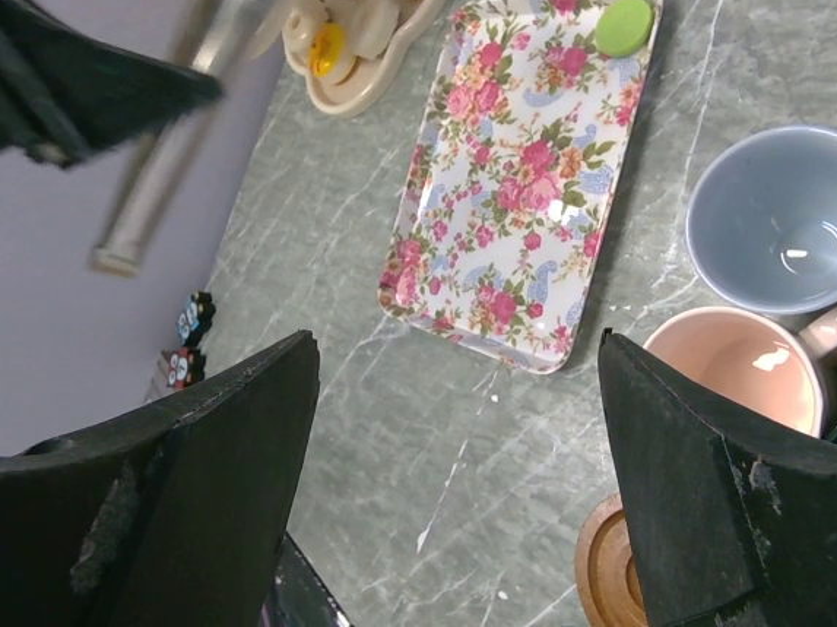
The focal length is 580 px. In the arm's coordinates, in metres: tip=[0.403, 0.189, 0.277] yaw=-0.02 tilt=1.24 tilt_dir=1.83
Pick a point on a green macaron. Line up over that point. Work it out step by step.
Green macaron: at (624, 27)
Where the gripper would land: (744, 391)
Offset right in the picture ≈ -0.049 m
Offset up in the picture ≈ 0.265 m
Picture right, in the arm's axes = (cos(yaw), sin(yaw)) = (cos(-0.02), sin(-0.02)) = (1.000, -0.020)
Picture up, in the arm's axes = (-sin(yaw), cos(yaw)) = (0.020, 1.000)
Move = offset right * picture right + offset up * picture up = -0.049 * (1.000, -0.020) + 0.265 * (0.020, 1.000) = (-0.044, 0.266) m
Target = tip + move = (0.403, 0.189) + (-0.044, 0.266) = (0.359, 0.455) m
Length of the move = sqrt((-0.044)^2 + 0.266^2) = 0.270 m
Lined up before the move (within 0.02 m)? 0.270 >= 0.02, so no
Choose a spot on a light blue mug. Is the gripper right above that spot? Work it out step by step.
Light blue mug: at (793, 214)
Where the gripper would land: (744, 391)
Offset right in the picture ≈ 0.046 m
Offset up in the picture ≈ 0.088 m
Picture right, in the arm's axes = (cos(yaw), sin(yaw)) = (cos(-0.02), sin(-0.02)) = (1.000, -0.020)
Picture up, in the arm's axes = (-sin(yaw), cos(yaw)) = (0.020, 1.000)
Move = offset right * picture right + offset up * picture up = 0.046 * (1.000, -0.020) + 0.088 * (0.020, 1.000) = (0.048, 0.087) m
Target = tip + move = (0.403, 0.189) + (0.048, 0.087) = (0.451, 0.276) m
Length of the move = sqrt(0.048^2 + 0.087^2) = 0.099 m
Lined up (within 0.02 m)? 0.099 >= 0.02, so no
